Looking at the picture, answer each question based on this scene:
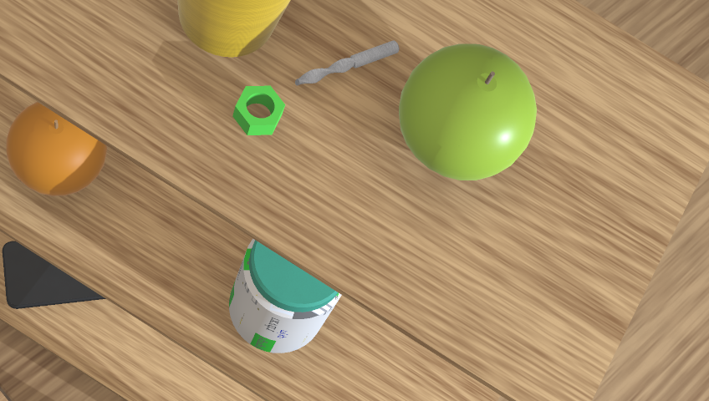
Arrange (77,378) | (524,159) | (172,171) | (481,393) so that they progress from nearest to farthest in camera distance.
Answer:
(172,171) → (524,159) → (481,393) → (77,378)

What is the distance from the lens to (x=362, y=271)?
0.676 m

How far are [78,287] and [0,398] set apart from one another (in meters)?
0.746

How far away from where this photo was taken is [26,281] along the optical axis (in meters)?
1.179

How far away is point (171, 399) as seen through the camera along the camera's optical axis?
1.173 meters

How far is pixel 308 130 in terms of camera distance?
0.704 meters

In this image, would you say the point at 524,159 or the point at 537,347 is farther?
the point at 524,159

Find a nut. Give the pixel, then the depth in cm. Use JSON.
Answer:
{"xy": [262, 98], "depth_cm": 69.8}

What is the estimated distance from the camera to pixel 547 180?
726mm

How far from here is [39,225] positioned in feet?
3.050

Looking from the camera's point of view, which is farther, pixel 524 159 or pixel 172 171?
pixel 524 159

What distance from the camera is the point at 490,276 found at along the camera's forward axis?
692 millimetres

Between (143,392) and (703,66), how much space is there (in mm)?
803

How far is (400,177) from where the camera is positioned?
2.312 ft

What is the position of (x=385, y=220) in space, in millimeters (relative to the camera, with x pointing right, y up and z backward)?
(18, -12, -692)

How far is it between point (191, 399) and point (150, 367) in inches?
2.04

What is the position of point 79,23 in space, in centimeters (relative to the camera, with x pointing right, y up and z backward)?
(-16.3, 10.5, -69.9)

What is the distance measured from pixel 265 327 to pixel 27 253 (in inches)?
16.30
